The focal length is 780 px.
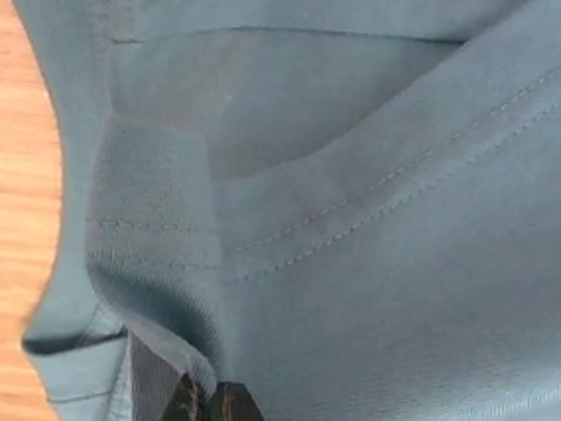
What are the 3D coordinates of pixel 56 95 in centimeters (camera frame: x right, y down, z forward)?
(-6.6, -3.4, 22.9)

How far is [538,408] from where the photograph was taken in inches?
10.54

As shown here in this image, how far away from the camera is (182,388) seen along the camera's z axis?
134 mm

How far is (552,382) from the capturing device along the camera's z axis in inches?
9.00

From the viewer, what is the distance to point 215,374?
0.159m

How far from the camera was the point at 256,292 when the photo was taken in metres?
0.227

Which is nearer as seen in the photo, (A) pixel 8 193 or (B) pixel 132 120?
(B) pixel 132 120

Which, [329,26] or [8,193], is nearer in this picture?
[329,26]

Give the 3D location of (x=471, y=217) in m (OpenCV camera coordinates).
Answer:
(0.055, 0.003, 0.230)

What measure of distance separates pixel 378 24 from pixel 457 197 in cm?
5.4

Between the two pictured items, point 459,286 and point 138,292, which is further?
point 459,286

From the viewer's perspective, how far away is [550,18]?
21.9 centimetres

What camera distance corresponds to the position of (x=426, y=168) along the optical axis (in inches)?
9.01

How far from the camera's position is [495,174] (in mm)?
229

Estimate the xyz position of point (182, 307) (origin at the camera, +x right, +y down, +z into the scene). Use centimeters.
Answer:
(-2.1, 2.1, 16.7)

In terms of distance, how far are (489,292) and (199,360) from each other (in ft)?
0.370

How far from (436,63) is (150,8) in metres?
0.081

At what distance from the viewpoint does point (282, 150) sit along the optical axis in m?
0.231

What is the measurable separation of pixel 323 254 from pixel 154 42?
7.7 cm

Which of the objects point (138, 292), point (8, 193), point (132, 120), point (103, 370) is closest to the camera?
point (138, 292)

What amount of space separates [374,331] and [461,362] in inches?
1.06

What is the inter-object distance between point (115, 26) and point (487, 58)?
0.103m

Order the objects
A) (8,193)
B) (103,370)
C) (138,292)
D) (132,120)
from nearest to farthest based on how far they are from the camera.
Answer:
(138,292)
(132,120)
(8,193)
(103,370)
